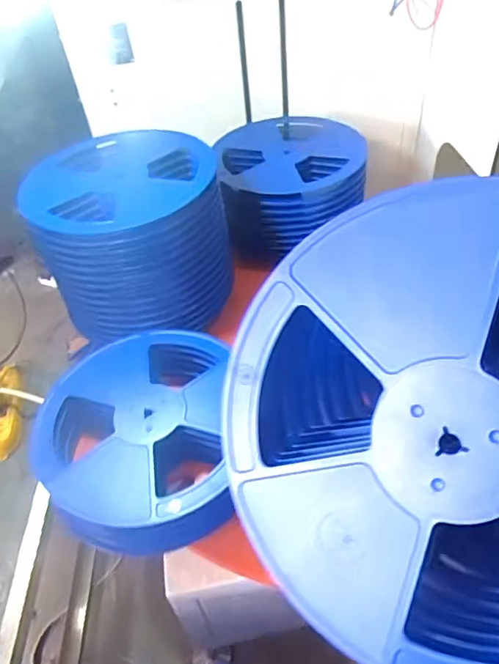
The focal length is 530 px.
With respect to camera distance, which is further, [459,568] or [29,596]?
[29,596]

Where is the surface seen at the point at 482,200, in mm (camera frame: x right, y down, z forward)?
(141, -80, 323)

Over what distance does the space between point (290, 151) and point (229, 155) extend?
0.462ft

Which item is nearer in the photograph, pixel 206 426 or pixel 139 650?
pixel 206 426

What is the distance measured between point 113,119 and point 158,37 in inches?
7.97

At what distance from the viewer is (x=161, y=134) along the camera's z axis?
0.964 metres

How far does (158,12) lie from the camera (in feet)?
3.540

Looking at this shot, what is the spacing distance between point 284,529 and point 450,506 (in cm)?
12.1

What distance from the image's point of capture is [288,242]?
1078mm

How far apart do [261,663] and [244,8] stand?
4.409 feet

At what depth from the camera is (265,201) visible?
100.8cm

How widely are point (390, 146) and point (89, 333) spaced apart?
957 mm

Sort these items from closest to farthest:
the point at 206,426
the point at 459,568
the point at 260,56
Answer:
the point at 459,568 → the point at 206,426 → the point at 260,56

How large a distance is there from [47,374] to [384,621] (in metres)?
0.857

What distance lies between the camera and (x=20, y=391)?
3.131 feet

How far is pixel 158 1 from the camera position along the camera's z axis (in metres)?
1.063

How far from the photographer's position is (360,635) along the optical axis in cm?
36.3

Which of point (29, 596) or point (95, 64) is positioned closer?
point (29, 596)

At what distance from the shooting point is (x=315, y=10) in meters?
1.140

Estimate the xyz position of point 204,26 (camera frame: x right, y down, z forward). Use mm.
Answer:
(-94, -641, 1116)

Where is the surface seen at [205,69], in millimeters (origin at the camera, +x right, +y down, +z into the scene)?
(-96, -578, 1175)

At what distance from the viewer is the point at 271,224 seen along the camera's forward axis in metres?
1.046

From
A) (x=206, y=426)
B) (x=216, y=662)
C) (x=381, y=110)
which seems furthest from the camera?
(x=381, y=110)
